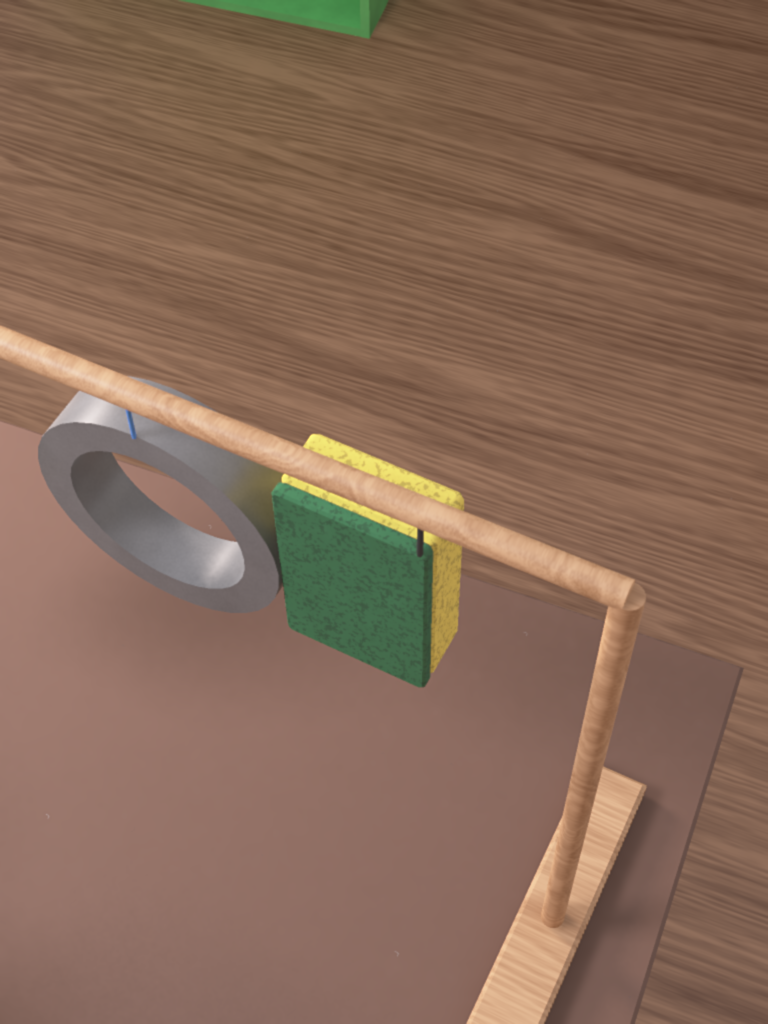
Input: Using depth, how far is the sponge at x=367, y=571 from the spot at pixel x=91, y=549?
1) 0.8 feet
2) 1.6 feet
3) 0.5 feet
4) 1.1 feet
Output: 4
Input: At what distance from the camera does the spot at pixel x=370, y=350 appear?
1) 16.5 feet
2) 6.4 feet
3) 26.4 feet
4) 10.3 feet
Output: 2
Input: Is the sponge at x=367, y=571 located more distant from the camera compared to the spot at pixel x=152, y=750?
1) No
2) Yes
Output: 1
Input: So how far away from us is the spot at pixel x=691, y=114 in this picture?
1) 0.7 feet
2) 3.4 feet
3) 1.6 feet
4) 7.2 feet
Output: 4
